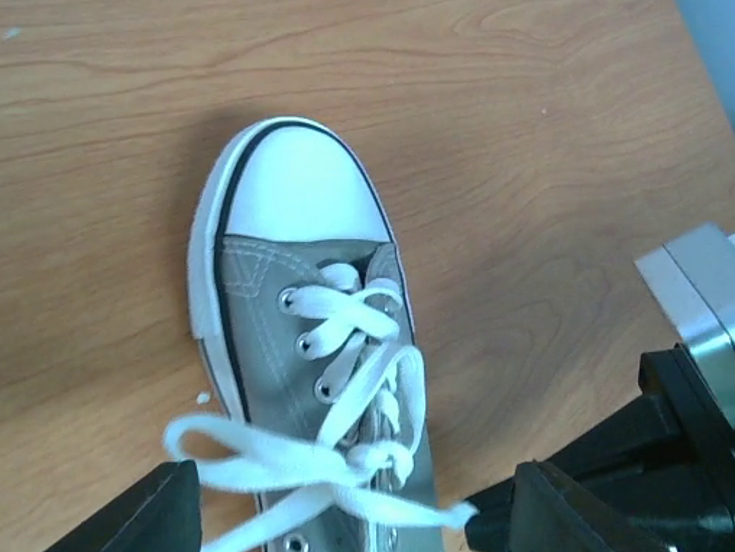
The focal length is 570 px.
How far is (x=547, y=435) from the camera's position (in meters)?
0.31

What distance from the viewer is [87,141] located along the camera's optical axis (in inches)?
8.36

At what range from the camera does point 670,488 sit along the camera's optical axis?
0.554 feet

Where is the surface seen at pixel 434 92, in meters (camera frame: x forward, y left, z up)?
(0.326, -0.038, 0.105)

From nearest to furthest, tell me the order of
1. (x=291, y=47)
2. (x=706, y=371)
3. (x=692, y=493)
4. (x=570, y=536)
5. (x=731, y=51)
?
1. (x=570, y=536)
2. (x=706, y=371)
3. (x=692, y=493)
4. (x=291, y=47)
5. (x=731, y=51)

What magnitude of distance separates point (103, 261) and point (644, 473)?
0.20 m

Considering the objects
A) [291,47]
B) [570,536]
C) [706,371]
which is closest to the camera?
[570,536]

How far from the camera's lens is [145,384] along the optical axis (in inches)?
7.93

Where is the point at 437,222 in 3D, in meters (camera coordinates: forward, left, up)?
(0.302, -0.037, 0.028)

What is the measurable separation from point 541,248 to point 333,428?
0.719ft

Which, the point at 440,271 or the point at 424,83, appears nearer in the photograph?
the point at 440,271

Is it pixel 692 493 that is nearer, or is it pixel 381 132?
pixel 692 493

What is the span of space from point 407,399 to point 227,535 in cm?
7.8

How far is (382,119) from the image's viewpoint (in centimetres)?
30.0

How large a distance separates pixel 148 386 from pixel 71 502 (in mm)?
44

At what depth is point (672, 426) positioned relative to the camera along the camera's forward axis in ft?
0.60

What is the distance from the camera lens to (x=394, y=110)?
305 millimetres

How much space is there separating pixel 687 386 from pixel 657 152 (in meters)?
0.32

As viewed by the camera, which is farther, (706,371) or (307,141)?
(307,141)

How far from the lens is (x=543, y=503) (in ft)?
0.26

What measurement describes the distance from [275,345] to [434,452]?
0.11m

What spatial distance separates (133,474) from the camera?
19.2 cm

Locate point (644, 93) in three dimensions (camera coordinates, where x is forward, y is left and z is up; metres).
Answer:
(0.466, -0.225, 0.148)
